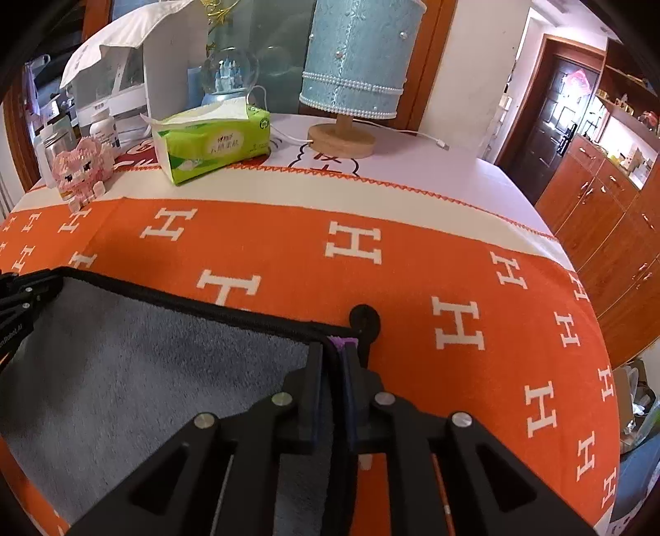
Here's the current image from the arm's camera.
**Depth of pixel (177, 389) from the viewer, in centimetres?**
Approx. 11.4 centimetres

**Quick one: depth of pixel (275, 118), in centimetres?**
Approx. 40.1 centimetres

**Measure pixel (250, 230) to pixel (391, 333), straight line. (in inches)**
Approx. 5.6 inches

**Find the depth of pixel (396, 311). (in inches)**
Approx. 7.0 inches

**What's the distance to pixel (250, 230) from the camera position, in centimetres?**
Approx. 20.5 centimetres

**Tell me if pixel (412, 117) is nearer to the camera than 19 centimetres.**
No

